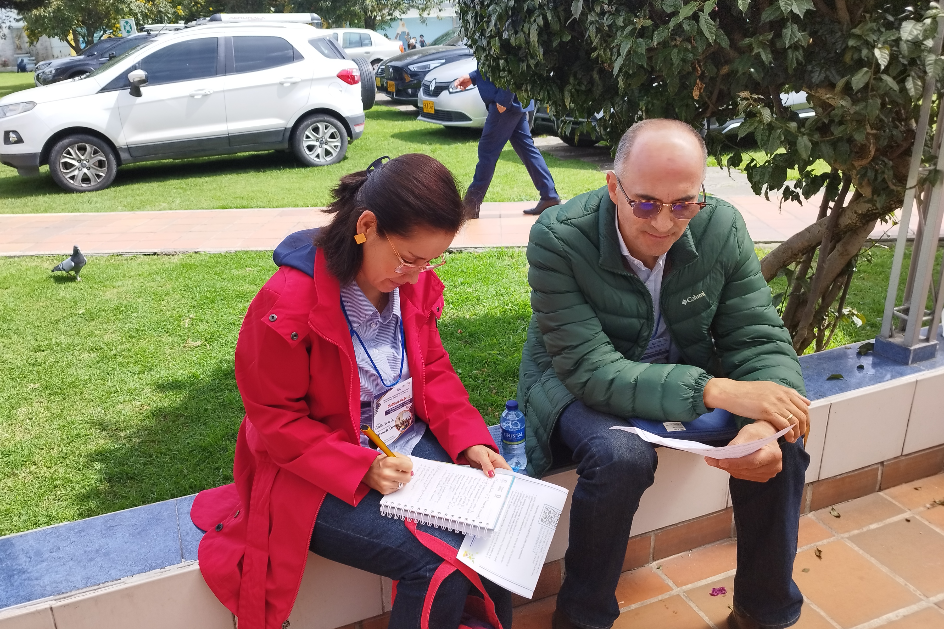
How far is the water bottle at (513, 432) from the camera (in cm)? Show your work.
Edges: (511, 399), (514, 472)
Real span ≈ 17.7 cm
Span in pixels = √((514 - 511)² + (472 - 399)²) = 73 px
Focal length ≈ 720 px
Depth = focal length · real span / span in pixels = 720 · 17.7 / 73 = 174.6 cm
